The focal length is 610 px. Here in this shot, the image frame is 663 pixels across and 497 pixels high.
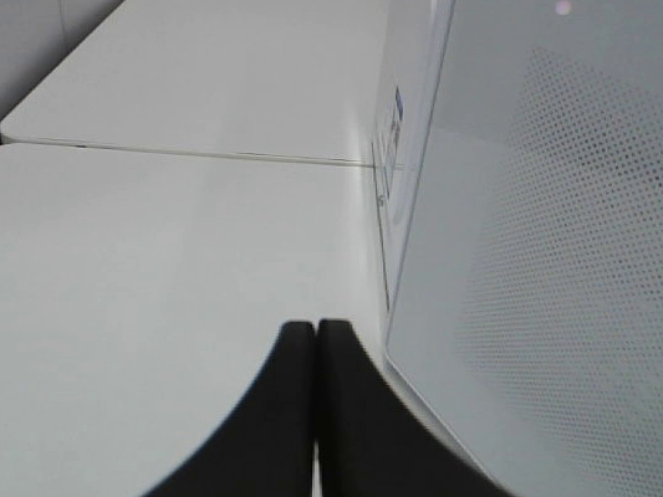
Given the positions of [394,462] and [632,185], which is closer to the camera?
[394,462]

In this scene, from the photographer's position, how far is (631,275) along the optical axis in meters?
0.19

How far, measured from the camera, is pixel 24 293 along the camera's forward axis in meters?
0.40

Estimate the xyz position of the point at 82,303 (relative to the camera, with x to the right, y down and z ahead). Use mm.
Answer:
(-161, 36, 398)

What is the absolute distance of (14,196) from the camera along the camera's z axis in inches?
19.18

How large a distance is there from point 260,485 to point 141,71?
68.0 cm

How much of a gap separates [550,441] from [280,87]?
500mm

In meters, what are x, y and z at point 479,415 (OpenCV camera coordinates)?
(0.065, 0.073, 0.278)

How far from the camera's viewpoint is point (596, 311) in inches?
8.17

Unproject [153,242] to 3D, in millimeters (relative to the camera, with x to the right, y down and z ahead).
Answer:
(-131, -4, 451)

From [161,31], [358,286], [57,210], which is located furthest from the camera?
[161,31]

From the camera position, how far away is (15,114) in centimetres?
58.8

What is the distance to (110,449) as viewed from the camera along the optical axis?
0.32 m

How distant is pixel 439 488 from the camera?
6.8cm

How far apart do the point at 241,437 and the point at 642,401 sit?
164 millimetres

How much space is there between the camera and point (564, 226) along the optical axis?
210 mm

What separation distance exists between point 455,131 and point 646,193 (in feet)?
0.27

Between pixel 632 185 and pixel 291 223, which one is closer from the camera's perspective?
pixel 632 185

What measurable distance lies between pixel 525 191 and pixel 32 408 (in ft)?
0.91

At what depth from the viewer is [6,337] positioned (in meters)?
0.37

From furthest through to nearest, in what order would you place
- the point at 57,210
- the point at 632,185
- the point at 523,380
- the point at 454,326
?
the point at 57,210, the point at 454,326, the point at 523,380, the point at 632,185

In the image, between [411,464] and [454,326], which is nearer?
[411,464]

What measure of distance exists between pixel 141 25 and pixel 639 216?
0.74m
